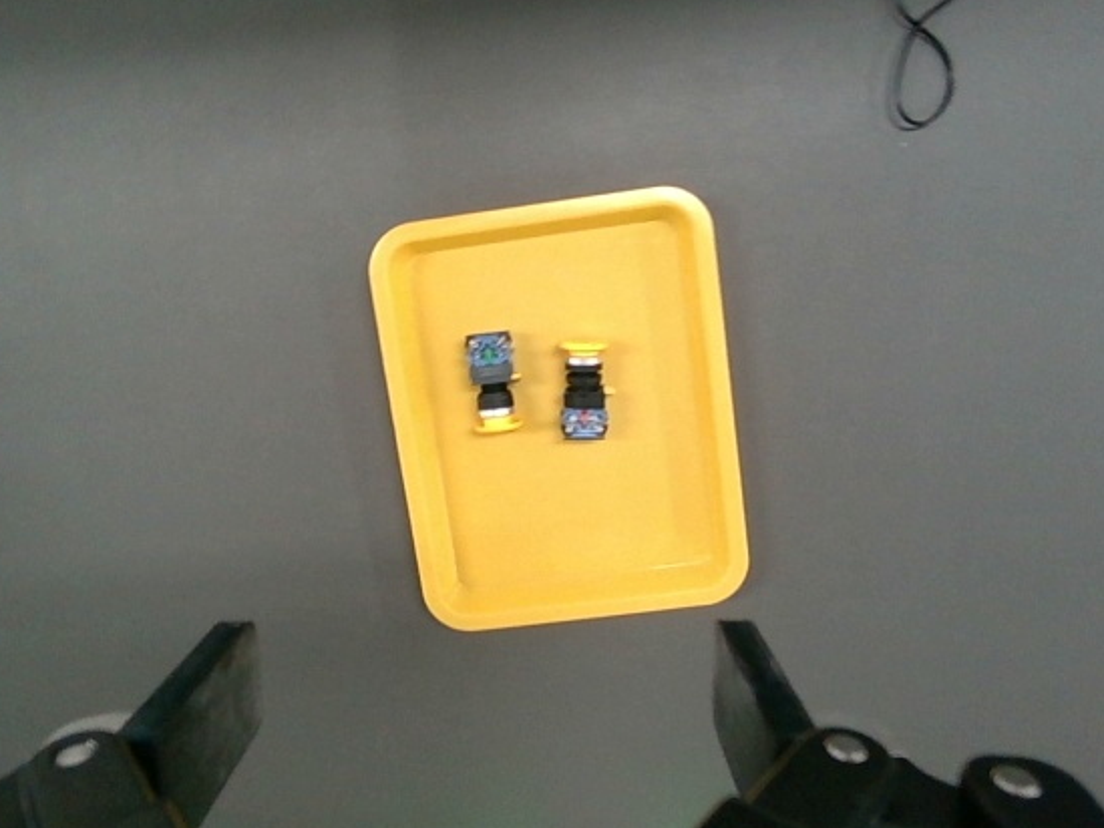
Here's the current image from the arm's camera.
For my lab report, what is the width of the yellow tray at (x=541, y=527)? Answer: 262mm.
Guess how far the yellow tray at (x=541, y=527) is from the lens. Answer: 652mm.
